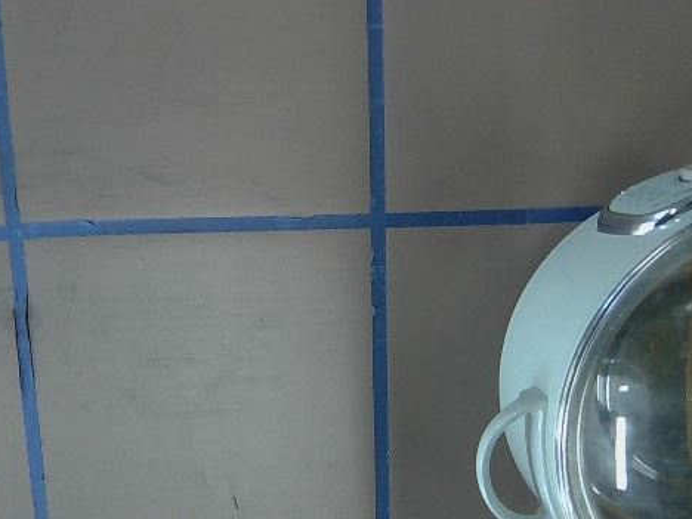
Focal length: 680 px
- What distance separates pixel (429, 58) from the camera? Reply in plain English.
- In this image, the depth of pixel (429, 58) is roughly 0.441 meters.
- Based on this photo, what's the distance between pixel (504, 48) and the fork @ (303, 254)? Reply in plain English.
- I don't see a fork.
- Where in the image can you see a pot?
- (537, 324)
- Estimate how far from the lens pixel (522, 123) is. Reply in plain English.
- Seen from the camera, pixel (522, 123) lies at a depth of 0.445 meters.
